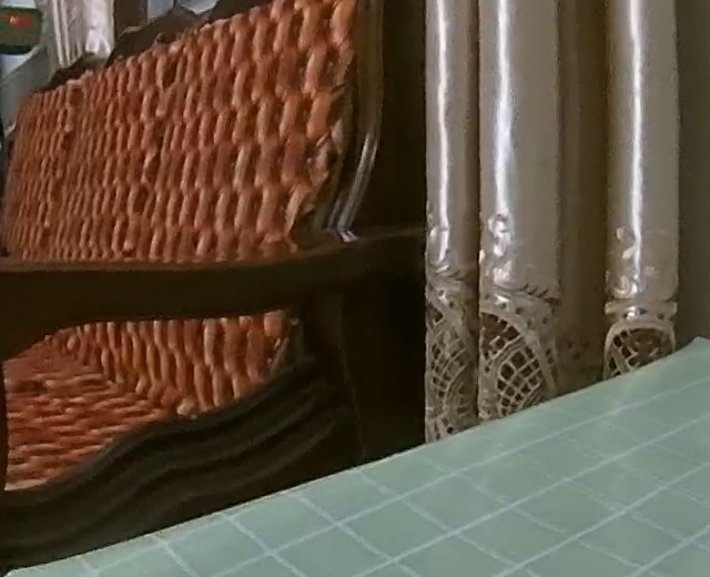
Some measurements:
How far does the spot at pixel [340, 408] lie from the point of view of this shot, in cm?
79.7 cm
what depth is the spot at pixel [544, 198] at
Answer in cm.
64.2 cm
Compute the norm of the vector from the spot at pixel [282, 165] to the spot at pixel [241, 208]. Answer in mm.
86 mm
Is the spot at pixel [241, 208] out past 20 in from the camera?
Yep
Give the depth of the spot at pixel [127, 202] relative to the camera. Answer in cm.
123.9 cm
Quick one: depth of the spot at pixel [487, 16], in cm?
62.9 cm
